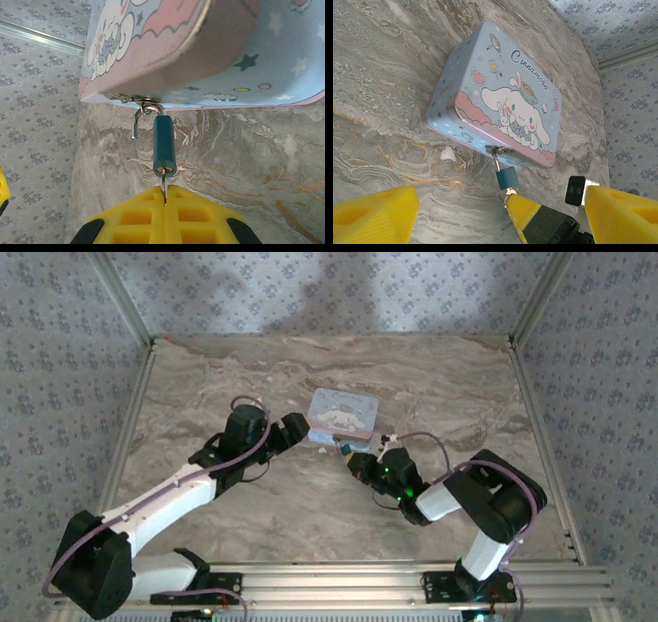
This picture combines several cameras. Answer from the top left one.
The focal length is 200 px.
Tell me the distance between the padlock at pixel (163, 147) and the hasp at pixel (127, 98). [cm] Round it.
Approx. 4 centimeters.
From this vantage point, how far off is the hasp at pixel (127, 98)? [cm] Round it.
Approx. 11 centimeters.
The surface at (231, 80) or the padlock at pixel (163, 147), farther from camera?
The padlock at pixel (163, 147).
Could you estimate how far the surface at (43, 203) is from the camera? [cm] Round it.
Approx. 60 centimeters.
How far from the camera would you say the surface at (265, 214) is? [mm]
Approx. 97 millimeters.
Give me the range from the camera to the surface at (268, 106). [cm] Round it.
Approx. 10 centimeters.
